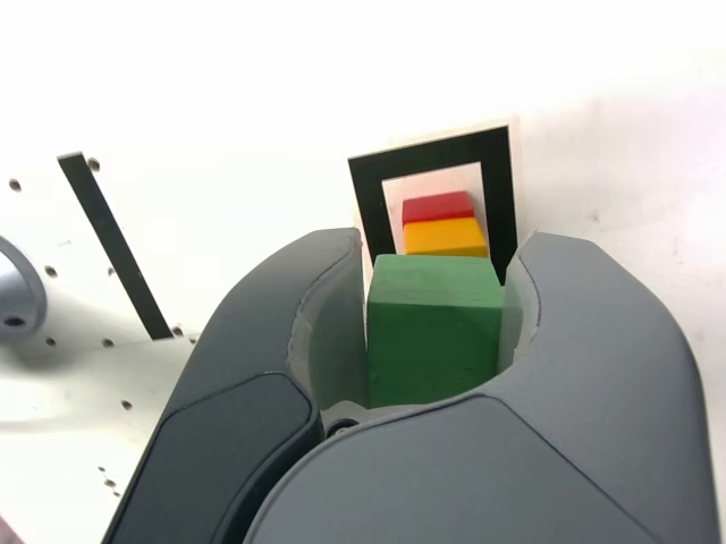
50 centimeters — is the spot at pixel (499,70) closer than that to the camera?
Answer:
yes
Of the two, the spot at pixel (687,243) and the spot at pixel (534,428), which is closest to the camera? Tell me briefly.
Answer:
Should be the spot at pixel (534,428).
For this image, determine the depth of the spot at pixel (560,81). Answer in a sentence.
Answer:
It's about 24.5 centimeters away.
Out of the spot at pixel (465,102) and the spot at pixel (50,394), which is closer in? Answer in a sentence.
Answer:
I'd say the spot at pixel (465,102).
